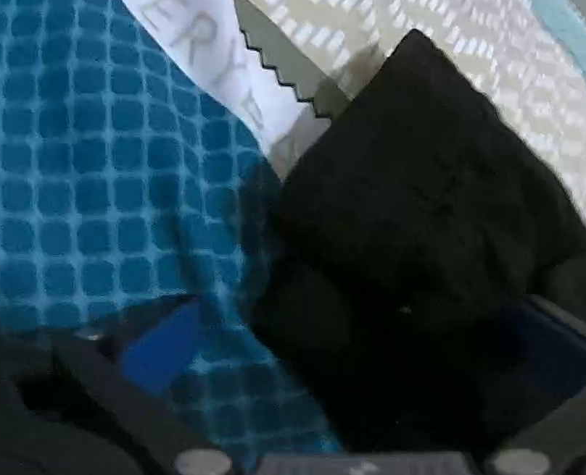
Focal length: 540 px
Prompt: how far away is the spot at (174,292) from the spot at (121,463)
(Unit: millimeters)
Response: 82 millimeters

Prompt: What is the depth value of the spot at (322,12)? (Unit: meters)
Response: 0.202 meters

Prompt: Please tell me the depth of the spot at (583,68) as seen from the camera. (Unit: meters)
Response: 0.388 meters

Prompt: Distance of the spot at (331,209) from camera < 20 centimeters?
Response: Yes

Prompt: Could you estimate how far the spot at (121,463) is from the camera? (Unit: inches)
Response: 2.5 inches

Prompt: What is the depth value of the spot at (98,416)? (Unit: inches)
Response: 3.1 inches

